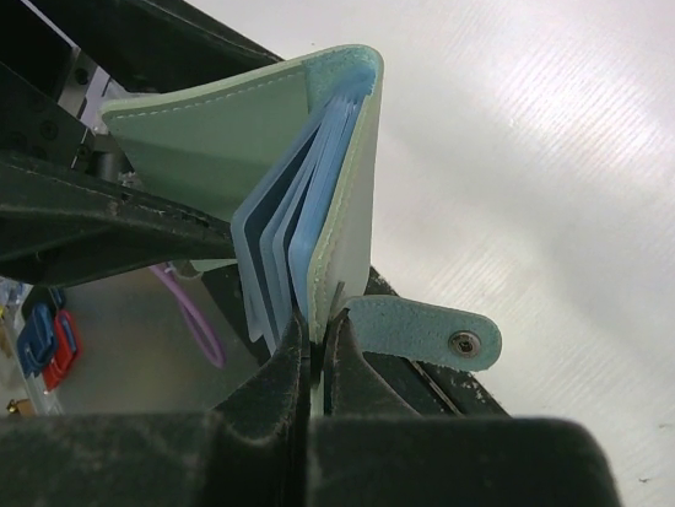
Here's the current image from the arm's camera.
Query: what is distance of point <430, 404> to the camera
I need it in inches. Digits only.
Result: 14.5
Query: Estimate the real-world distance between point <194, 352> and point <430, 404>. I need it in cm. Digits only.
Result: 28.8
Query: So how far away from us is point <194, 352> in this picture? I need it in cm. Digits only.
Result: 54.0
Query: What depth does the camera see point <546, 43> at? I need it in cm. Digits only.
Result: 32.4
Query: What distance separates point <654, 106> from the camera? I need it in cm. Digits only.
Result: 28.5
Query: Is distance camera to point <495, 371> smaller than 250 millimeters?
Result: Nope
